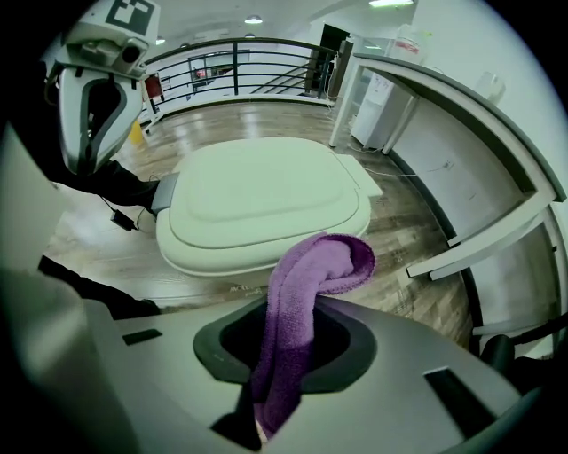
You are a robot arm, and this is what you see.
Tell me whether the cloth located at x=306, y=301 is closer to the camera than the point at x=352, y=277. True or false? Answer: True
Which one is farther, camera-wise: the point at x=282, y=125 or the point at x=198, y=144? Answer: The point at x=282, y=125
Is it the point at x=394, y=153 or the point at x=207, y=180 that's farther from the camera? Answer: The point at x=394, y=153
How far back from the lens is the point at x=316, y=139? Answer in inches. Answer: 41.7 inches
Find the depth of the point at x=392, y=204. Answer in inches. Answer: 30.1 inches
distance from the point at x=198, y=144 to the cloth located at x=306, y=301? Answer in inches. Answer: 52.2 inches
Estimate the true distance between the point at x=392, y=204 and the point at x=316, y=139. Answer in inches. Answer: 32.7 inches
